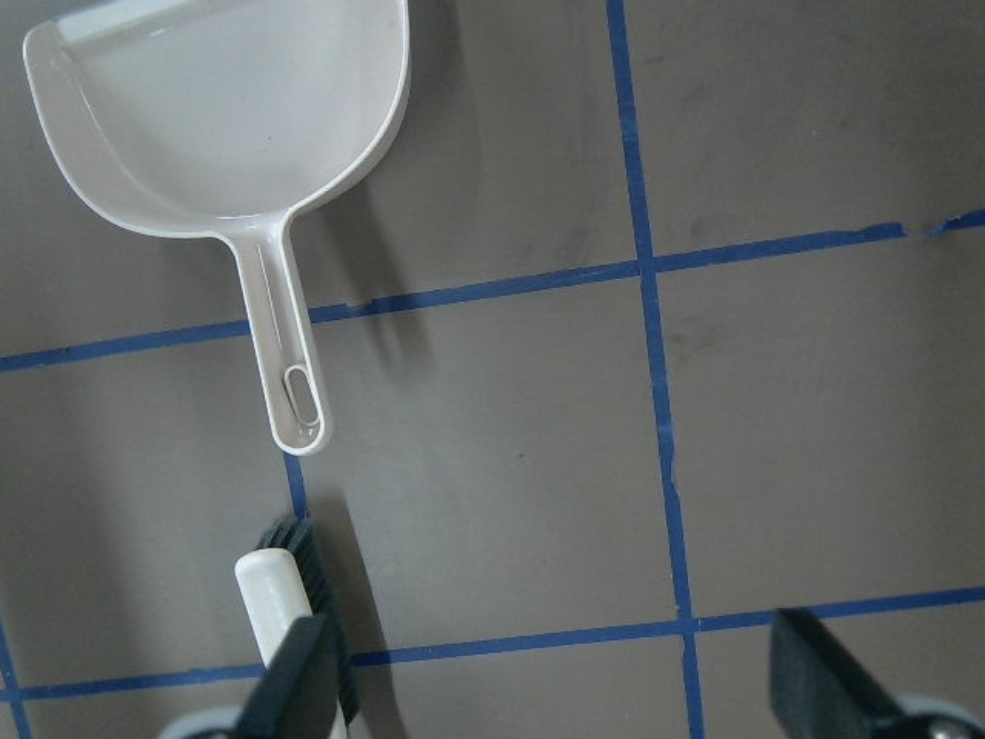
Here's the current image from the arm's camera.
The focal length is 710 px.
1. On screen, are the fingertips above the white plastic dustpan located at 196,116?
no
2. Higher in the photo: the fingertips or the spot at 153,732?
the fingertips
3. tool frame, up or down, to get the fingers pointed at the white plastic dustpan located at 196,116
up
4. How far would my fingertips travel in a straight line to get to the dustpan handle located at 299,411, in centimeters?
roughly 25.1 centimeters
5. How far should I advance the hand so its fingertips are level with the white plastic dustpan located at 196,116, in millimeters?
roughly 300 millimeters
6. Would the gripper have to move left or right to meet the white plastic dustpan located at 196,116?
left
